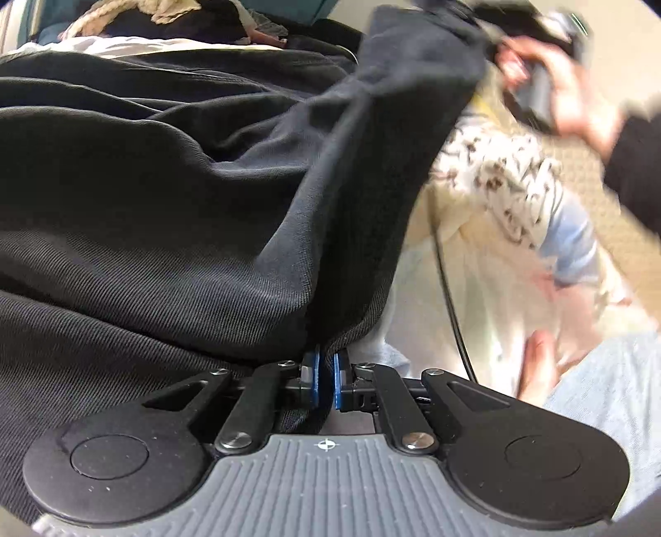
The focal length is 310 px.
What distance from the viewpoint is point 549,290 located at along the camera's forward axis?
438 millimetres

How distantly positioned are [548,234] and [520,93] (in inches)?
18.27

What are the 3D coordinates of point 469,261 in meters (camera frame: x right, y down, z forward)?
(0.193, -0.021, 0.392)

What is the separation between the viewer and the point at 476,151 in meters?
0.62

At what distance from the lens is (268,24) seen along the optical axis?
1.11 m

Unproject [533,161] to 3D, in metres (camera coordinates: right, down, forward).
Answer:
(0.495, -0.280, 0.591)

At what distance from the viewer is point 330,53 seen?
0.97 meters

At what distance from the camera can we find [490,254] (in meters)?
0.42

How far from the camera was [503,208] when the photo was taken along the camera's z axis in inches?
19.57

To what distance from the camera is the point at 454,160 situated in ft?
1.76

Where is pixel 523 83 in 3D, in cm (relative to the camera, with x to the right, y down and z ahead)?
(17.1, -17.0, 19.1)

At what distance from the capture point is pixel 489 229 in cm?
47.2

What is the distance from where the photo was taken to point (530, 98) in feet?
0.62
